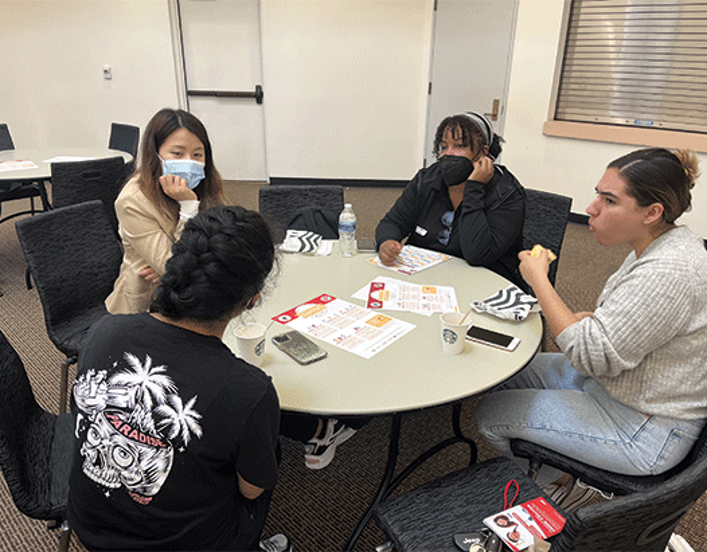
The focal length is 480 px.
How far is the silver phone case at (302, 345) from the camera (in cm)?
135.4
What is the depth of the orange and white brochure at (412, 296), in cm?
170.6
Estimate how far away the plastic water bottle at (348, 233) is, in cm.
211.3
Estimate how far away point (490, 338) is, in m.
1.437
